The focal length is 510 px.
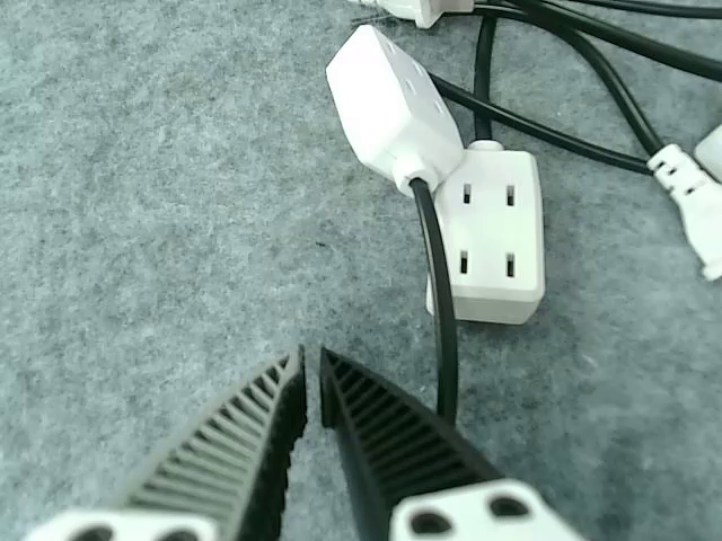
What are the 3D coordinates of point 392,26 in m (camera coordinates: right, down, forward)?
(0.012, -0.089, 0.185)

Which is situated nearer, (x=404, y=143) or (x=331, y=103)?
(x=404, y=143)

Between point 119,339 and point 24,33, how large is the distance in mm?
138

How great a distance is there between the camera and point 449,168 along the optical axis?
0.461 ft

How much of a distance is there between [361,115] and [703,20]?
0.423ft

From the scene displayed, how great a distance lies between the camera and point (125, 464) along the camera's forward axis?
0.497ft

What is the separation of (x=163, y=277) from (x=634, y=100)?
0.537 feet

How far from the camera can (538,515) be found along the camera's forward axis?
6.9 cm

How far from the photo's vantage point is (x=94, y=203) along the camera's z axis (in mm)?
178

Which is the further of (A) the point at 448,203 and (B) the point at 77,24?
(B) the point at 77,24

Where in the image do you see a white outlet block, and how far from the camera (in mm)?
[487,237], 139 mm

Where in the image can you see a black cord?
(440, 293)

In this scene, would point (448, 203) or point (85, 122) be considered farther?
point (85, 122)

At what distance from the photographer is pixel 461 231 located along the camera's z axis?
5.54 inches

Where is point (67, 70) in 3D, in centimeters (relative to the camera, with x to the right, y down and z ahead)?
(-11.2, -7.7, 19.6)

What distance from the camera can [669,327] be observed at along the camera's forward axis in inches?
5.80

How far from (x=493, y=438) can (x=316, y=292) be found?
6.7 centimetres

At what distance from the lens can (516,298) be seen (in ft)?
0.438

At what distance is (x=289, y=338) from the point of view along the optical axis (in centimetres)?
15.7
